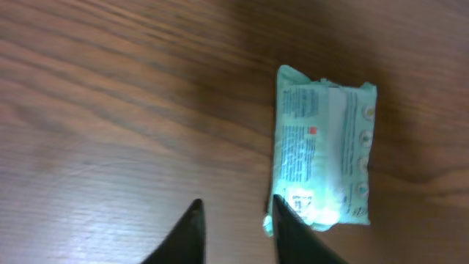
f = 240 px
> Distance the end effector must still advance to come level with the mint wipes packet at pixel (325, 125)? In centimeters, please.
9.7 cm.
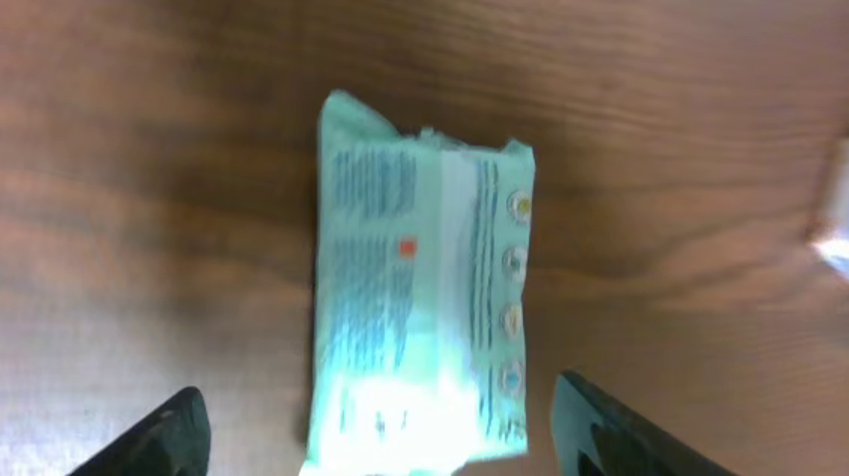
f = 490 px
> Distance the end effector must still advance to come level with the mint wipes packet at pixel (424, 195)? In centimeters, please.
6.6 cm.
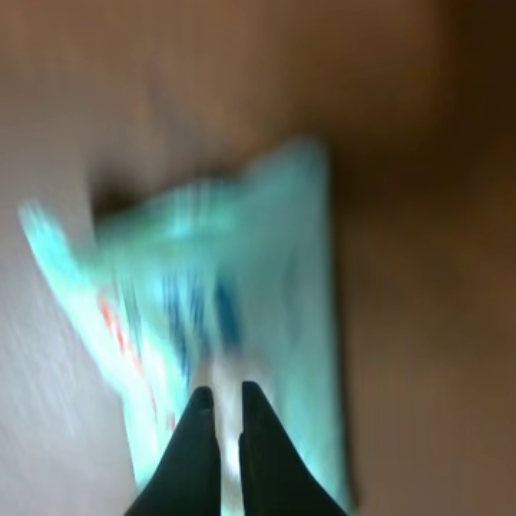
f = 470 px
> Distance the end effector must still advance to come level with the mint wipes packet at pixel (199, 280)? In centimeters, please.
6.2 cm.
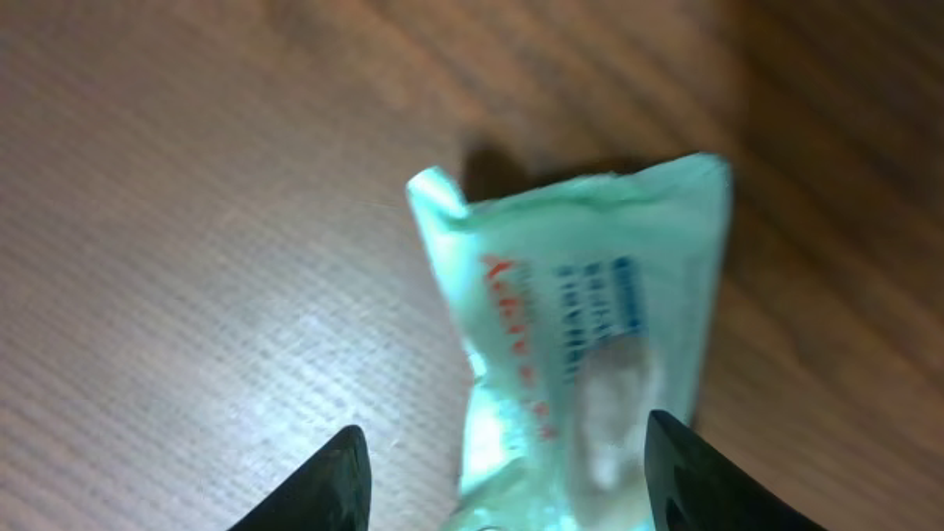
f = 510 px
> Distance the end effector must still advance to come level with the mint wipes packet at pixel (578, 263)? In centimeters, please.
2.4 cm.
